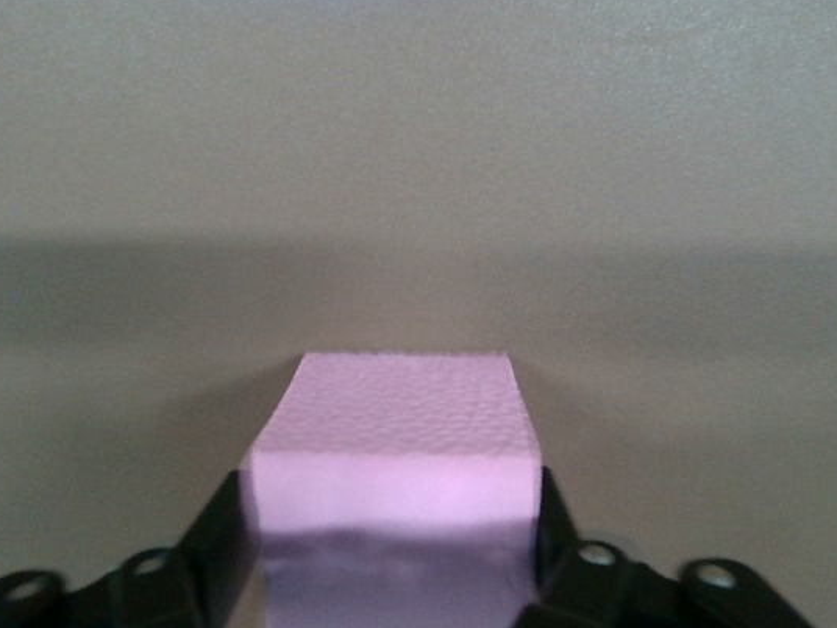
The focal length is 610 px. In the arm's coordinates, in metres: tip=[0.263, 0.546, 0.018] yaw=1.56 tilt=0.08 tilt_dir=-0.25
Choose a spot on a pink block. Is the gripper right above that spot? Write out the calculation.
Pink block: at (391, 469)
Where the gripper would land: (391, 488)
Gap right in the picture: about 0.003 m
Gap up in the picture: about 0.025 m
Picture right, in the arm's axes = (cos(yaw), sin(yaw)) = (cos(1.56), sin(1.56)) = (0.011, 1.000)
Picture up, in the arm's axes = (-sin(yaw), cos(yaw)) = (-1.000, 0.011)
Move = gap right * picture right + gap up * picture up = 0.003 * (0.011, 1.000) + 0.025 * (-1.000, 0.011) = (-0.025, 0.003) m
New position = tip + move = (0.263, 0.546) + (-0.025, 0.003) = (0.238, 0.549) m
Length of the move = sqrt((-0.025)^2 + 0.003^2) = 0.025 m
Lined up (within 0.02 m)? 0.025 >= 0.02, so no
